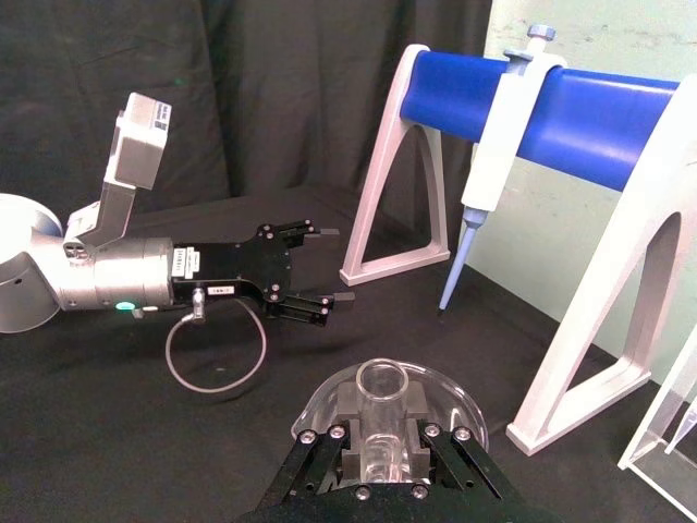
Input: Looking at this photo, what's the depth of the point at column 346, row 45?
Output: 73.5 centimetres
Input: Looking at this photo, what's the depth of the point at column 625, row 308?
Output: 72.2 centimetres
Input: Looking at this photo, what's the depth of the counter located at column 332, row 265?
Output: 58.4 centimetres
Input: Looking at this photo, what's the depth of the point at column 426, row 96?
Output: 43.4 centimetres
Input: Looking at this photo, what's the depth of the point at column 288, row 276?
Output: 36.2 centimetres
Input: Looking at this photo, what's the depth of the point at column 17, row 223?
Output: 30.7 centimetres
